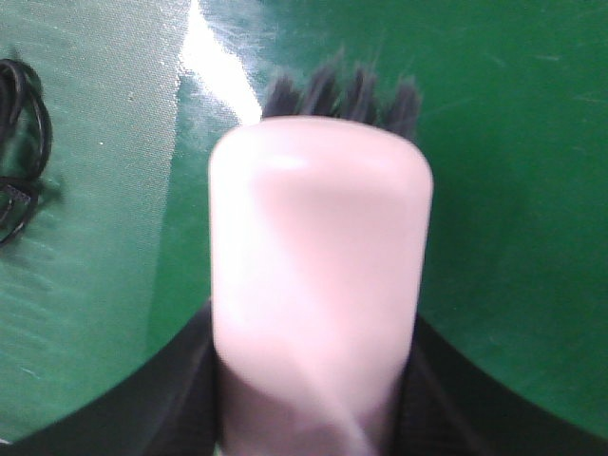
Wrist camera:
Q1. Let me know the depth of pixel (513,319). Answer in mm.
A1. 243

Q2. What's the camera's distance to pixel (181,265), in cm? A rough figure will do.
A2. 26

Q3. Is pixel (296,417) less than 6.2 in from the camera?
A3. Yes

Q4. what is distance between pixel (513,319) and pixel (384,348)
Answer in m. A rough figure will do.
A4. 0.18

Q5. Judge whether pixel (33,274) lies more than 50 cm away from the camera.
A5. No

